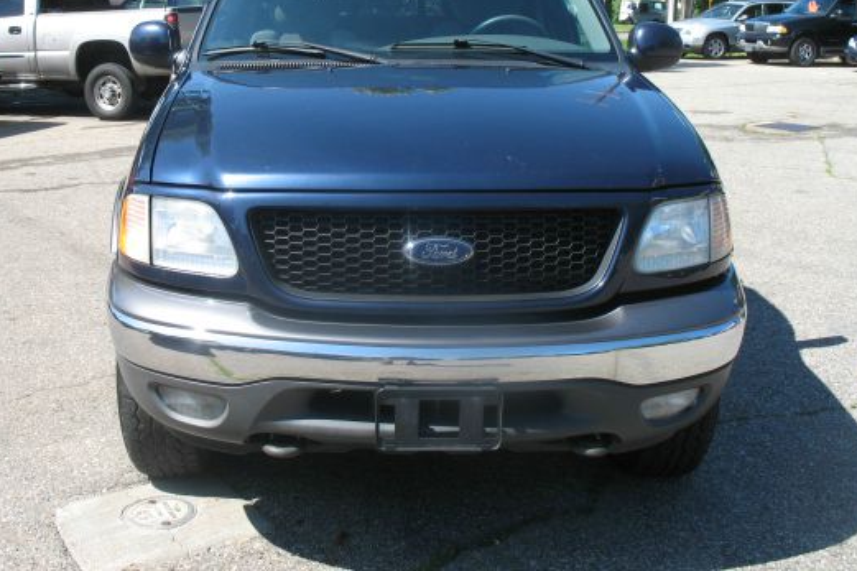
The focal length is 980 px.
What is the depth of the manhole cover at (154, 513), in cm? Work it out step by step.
Edge pixels: (120, 513), (196, 513)
True size ≈ 23.4 cm
Size in pixels = 196 − 120 = 76 px
Depth = focal length × true size ÷ size in pixels = 980 × 23.4 ÷ 76 = 301.7 cm
